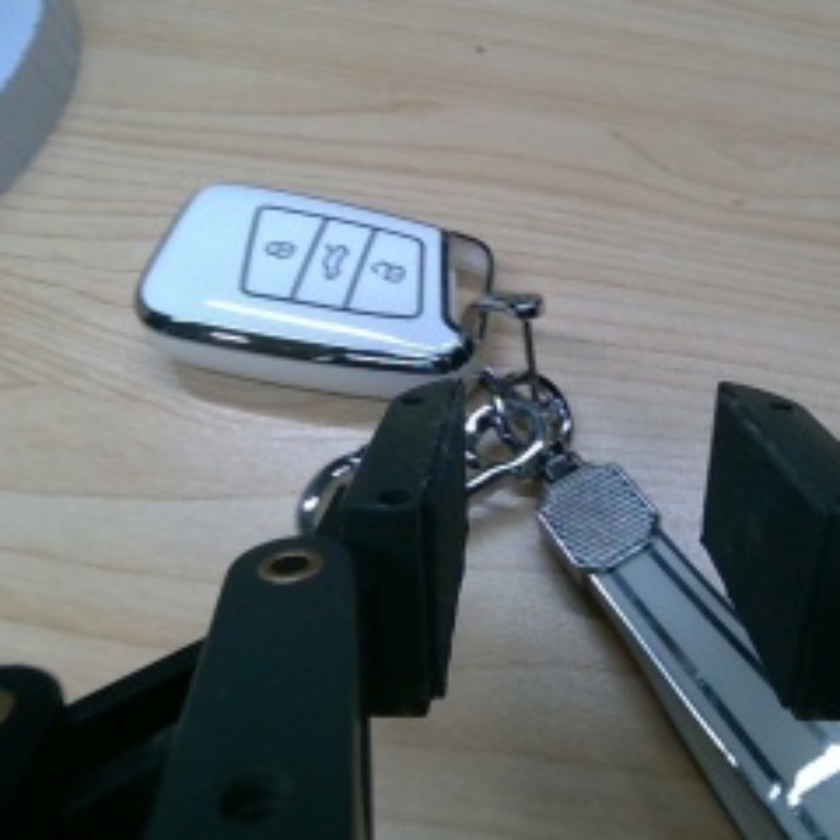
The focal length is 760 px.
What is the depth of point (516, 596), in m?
0.128
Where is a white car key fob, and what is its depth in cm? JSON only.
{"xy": [309, 292], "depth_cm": 13.9}
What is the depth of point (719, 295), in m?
0.158
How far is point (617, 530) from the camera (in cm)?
12.2
